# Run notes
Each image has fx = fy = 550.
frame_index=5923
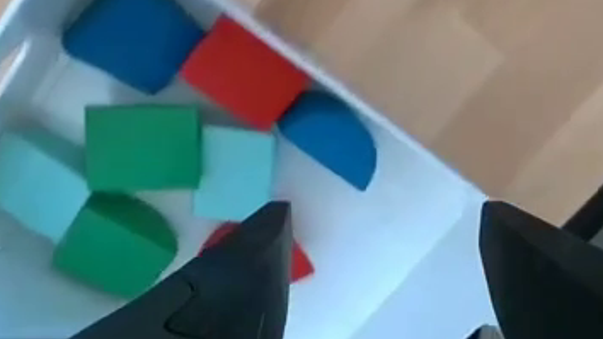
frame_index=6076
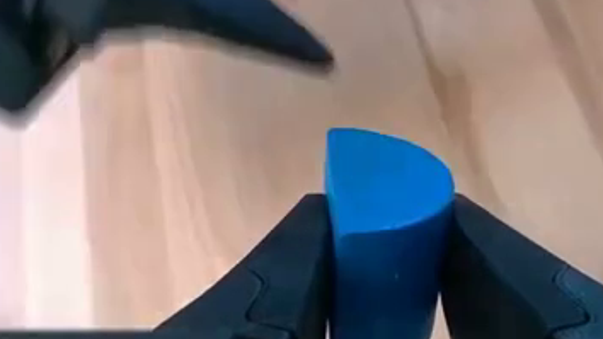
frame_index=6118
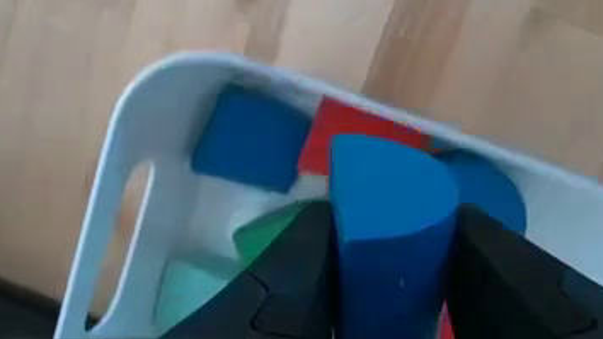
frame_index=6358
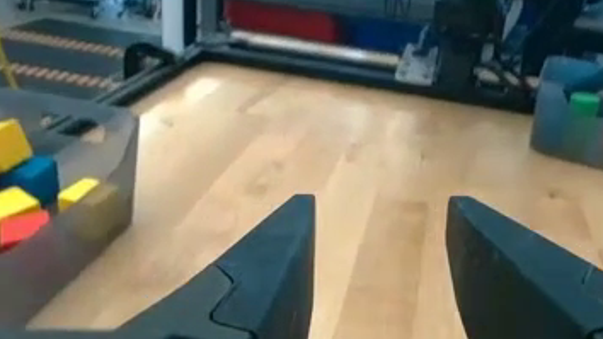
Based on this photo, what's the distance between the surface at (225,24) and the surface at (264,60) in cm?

234.0 cm.

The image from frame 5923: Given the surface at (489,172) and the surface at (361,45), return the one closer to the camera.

The surface at (361,45).

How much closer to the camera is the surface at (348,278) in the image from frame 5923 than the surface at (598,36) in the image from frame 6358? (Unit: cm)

75.7 cm.

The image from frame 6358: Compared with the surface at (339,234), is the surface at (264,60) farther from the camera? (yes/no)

Yes.

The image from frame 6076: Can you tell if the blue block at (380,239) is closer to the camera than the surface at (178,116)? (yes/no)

Yes.

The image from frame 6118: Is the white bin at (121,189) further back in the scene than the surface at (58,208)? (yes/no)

No.

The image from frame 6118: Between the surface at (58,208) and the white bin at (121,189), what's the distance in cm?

10.1 cm.

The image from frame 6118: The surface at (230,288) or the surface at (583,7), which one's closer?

The surface at (230,288).

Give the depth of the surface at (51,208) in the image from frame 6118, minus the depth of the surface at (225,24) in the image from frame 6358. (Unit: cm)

-278.4 cm.

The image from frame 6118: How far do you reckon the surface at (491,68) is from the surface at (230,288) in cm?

15.8 cm.

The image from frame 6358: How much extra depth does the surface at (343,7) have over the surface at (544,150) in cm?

209.0 cm.

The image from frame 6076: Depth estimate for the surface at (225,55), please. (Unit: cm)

27.1 cm.

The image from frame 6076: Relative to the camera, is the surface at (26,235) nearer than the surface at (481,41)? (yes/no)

No.

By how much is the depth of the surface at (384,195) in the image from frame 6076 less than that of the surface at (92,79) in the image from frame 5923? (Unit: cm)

11.5 cm.

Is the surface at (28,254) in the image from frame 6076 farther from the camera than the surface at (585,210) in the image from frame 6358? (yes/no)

No.

